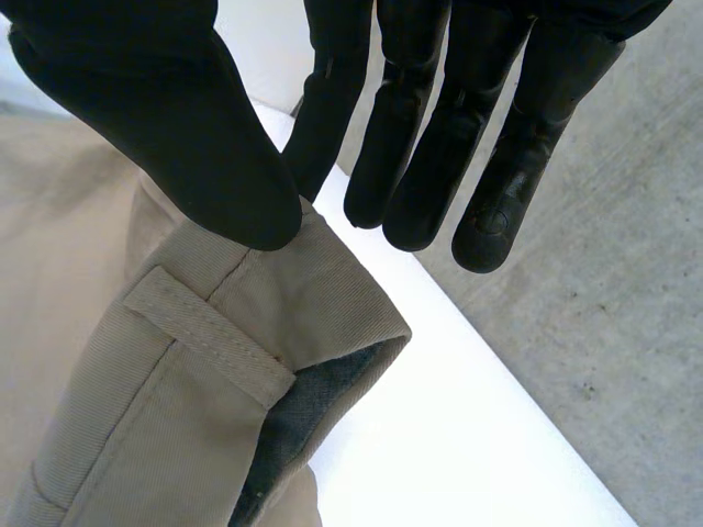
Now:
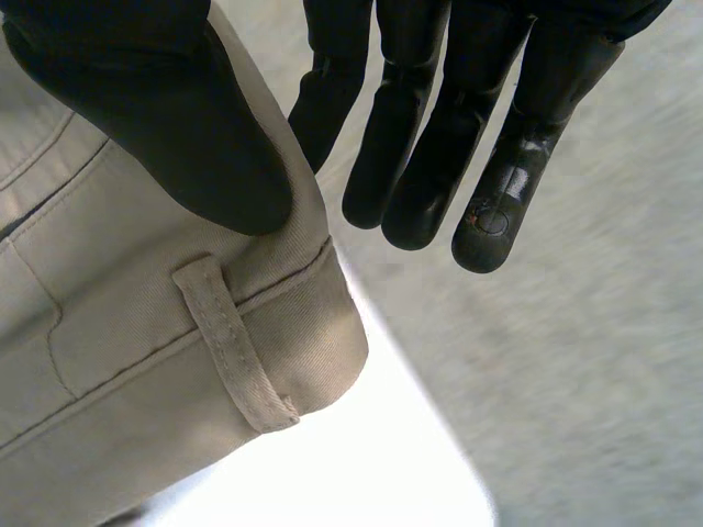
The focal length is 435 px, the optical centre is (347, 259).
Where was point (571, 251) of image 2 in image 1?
out of view
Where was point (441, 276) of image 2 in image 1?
[661, 399]
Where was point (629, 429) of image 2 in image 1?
out of view
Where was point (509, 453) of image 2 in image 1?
out of view
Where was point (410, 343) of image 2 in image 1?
[630, 488]
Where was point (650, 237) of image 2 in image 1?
out of view
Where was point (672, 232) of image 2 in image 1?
out of view
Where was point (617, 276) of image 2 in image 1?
out of view
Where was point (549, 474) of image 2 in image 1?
out of view
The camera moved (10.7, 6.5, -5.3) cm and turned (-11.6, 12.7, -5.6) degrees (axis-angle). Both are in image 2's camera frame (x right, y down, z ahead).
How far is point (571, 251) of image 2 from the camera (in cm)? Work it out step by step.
In image 1: out of view, so can't triangulate
Estimated depth ~ 63.7 cm
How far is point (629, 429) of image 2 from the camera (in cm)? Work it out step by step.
In image 1: out of view, so can't triangulate
Estimated depth ~ 63.1 cm
